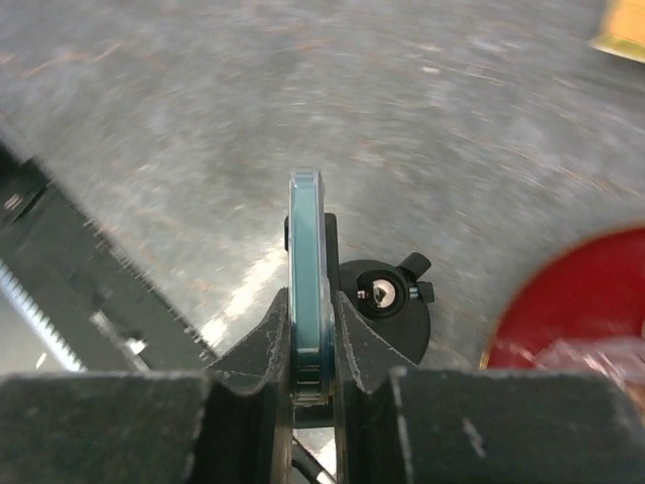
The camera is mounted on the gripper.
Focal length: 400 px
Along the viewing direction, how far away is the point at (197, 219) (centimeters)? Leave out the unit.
41.6

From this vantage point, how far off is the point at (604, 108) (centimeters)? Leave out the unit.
34.7

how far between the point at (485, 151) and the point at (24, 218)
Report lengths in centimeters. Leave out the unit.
51.3

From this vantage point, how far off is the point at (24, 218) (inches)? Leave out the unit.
18.1

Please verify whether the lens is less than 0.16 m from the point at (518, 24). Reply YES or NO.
NO.

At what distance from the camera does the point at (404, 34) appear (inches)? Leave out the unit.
15.6

